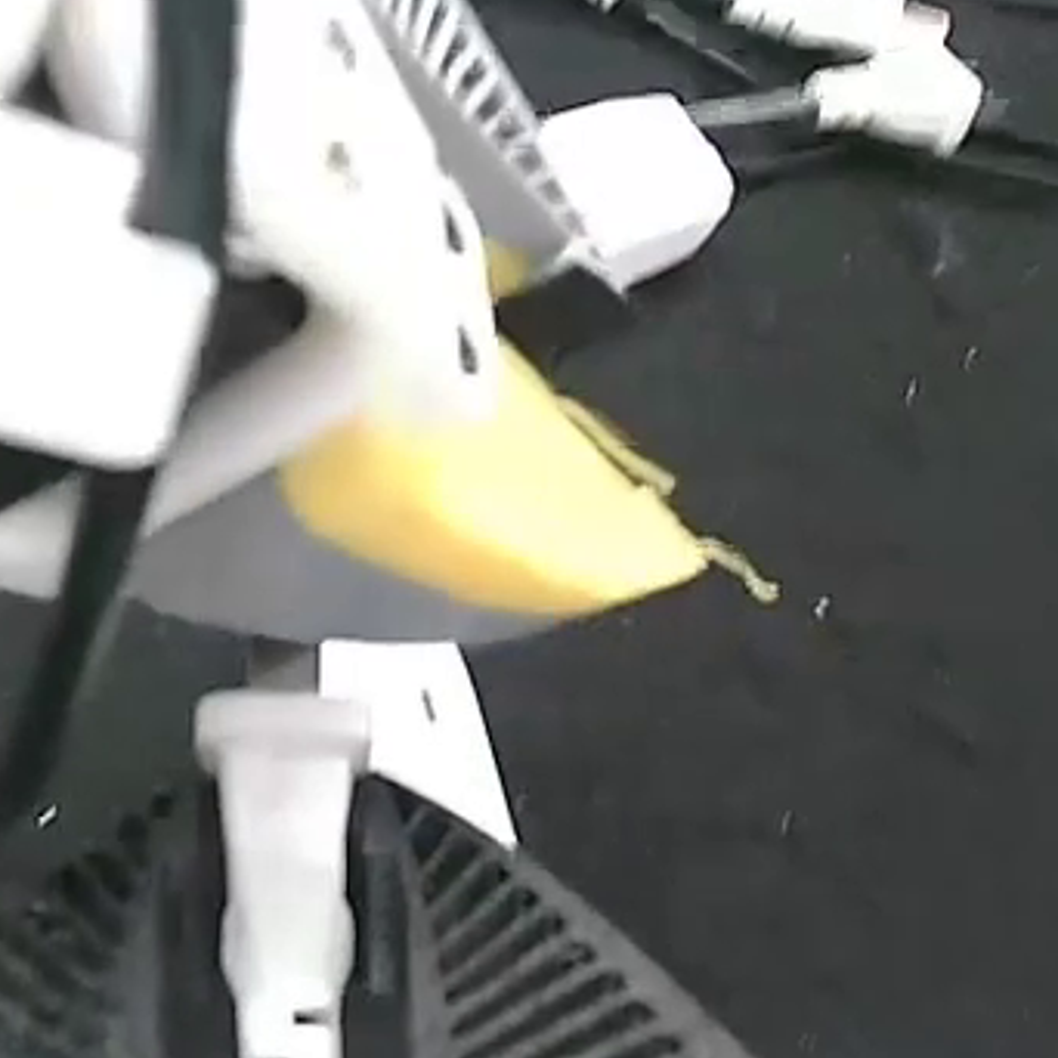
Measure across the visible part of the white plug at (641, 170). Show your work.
Physical size ≈ 3.3 cm
Endpoints: (606, 104), (687, 257)
Apparent size = √((687 − 606)² + (257 − 104)²) = 173 px
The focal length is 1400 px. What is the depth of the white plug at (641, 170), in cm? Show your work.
Distance from the camera = focal length × physical size / apparent size = 1400 × 3.3 / 173 = 26.7 cm
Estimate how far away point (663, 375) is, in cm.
27.0
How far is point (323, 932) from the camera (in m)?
0.115
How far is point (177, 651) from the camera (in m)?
0.222
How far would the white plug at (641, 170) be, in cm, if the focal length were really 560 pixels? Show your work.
Distance from the camera = focal length × physical size / apparent size = 560 × 3.3 / 173 = 10.7 cm
